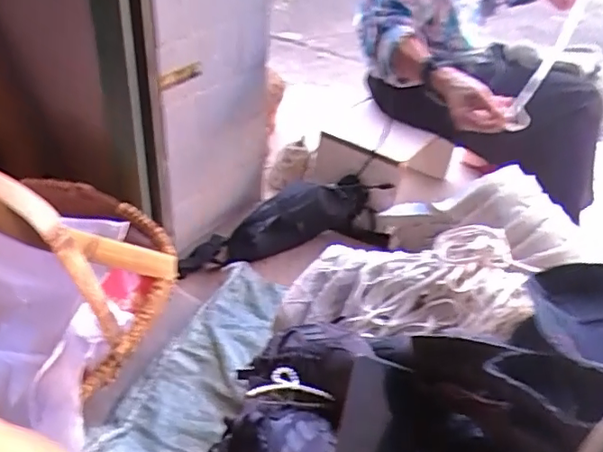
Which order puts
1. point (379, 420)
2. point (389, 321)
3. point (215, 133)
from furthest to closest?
point (215, 133), point (389, 321), point (379, 420)

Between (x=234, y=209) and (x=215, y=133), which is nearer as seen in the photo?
(x=215, y=133)

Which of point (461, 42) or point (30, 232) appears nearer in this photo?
point (30, 232)

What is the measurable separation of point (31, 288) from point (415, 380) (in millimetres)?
535

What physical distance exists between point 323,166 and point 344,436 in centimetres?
74.6

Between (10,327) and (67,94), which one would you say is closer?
(10,327)

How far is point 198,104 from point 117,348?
480mm

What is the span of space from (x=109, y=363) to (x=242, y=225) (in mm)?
482

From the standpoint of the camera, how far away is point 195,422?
0.828 m

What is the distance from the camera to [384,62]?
1.062 meters

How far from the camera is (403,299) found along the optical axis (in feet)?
2.924

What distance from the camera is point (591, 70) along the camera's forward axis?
1.231 metres

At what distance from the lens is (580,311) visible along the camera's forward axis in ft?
1.757

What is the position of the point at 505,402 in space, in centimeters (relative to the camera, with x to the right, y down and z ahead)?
(19.9, 17.2, 54.0)

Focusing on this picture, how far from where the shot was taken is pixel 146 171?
938 millimetres

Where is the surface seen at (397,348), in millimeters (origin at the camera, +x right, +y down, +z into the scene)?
(123, 157, 705)

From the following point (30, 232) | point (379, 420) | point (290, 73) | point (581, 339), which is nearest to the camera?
point (581, 339)

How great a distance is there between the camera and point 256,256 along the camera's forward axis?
1.158m

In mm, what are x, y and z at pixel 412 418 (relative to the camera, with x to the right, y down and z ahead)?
(142, 247, 712)

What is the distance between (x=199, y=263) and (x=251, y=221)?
139 mm

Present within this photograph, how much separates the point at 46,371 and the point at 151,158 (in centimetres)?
38.8

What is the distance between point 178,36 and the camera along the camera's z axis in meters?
0.838

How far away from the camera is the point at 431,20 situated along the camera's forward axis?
1175mm
